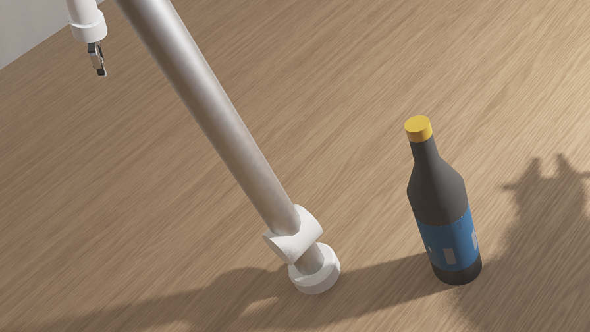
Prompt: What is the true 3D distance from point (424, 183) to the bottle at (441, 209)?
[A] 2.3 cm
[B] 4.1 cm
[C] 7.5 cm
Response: [B] 4.1 cm

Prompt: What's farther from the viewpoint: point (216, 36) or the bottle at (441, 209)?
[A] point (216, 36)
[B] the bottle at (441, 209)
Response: [A] point (216, 36)

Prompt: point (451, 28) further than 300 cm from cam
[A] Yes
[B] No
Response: [B] No

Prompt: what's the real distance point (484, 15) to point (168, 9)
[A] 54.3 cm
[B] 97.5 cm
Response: [B] 97.5 cm

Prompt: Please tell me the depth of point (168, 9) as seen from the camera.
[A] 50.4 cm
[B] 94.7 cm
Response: [A] 50.4 cm

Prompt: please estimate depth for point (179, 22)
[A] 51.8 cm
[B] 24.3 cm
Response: [A] 51.8 cm

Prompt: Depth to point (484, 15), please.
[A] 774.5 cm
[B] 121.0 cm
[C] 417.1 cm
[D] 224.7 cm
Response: [B] 121.0 cm

